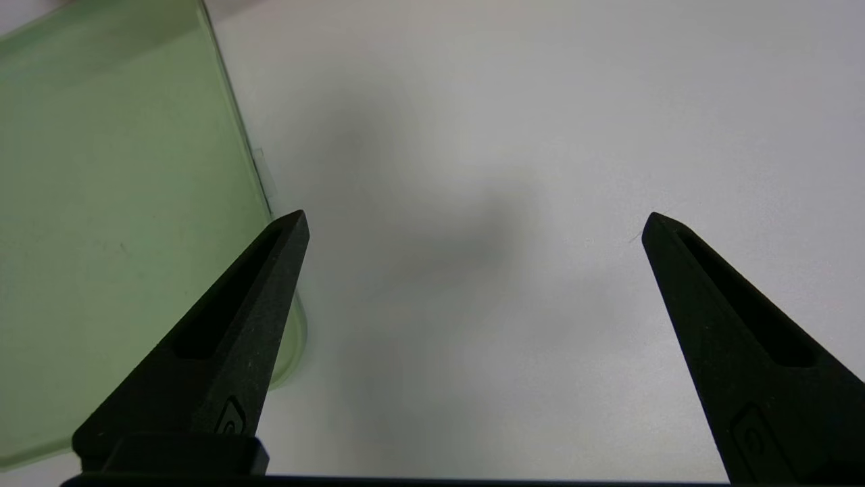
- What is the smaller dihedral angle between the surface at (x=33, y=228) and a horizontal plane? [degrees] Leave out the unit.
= 0
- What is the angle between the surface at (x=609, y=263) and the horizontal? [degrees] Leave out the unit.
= 0
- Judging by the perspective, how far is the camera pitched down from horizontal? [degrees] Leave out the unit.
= 80
